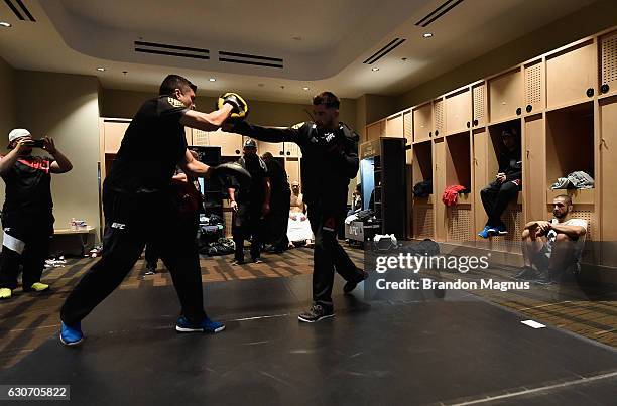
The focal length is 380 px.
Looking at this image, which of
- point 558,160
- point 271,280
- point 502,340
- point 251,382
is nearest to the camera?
point 251,382

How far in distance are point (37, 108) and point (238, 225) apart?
14.2ft

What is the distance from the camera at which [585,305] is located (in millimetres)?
2730

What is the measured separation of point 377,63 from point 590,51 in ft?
10.3

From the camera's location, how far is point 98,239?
21.7 feet

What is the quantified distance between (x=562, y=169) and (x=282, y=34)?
14.4ft

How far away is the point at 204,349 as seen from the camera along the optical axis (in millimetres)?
1835

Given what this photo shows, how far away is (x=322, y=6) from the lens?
5.19m

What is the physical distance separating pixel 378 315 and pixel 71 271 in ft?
13.6

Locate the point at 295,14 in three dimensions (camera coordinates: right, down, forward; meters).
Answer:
(-0.18, -2.68, 5.39)

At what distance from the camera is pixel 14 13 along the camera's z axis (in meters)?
4.33

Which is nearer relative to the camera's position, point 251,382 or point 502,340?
point 251,382

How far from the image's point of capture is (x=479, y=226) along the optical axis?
5.22 m

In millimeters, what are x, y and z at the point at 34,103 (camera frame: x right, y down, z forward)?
(-4553, -1660, 6293)

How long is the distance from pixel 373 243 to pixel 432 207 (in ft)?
3.98

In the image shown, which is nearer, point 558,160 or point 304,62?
point 558,160

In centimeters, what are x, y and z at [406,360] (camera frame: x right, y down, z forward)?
(44, 70, 169)

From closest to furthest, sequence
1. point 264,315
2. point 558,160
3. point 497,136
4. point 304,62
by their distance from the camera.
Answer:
1. point 264,315
2. point 558,160
3. point 497,136
4. point 304,62

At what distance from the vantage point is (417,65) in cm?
654

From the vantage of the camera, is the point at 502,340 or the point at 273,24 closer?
the point at 502,340

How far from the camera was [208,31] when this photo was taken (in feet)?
19.3

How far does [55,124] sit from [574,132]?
7.61 meters

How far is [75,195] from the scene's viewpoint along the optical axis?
657cm
